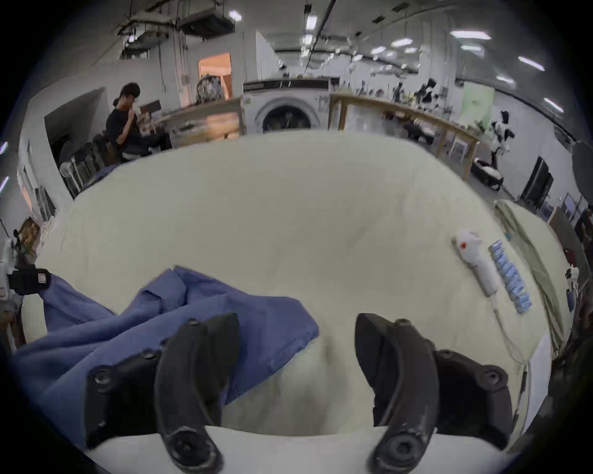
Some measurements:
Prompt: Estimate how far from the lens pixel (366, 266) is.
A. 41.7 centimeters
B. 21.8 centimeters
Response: B

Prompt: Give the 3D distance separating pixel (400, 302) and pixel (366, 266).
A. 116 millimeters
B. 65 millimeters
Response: B

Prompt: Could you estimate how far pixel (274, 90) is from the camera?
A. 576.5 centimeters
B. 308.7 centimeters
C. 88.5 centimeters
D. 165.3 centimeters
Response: C

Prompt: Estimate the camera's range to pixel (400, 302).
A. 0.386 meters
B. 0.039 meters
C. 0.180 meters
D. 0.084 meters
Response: C

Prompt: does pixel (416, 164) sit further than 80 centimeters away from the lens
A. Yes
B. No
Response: B

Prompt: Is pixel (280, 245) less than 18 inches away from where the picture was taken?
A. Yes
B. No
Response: A

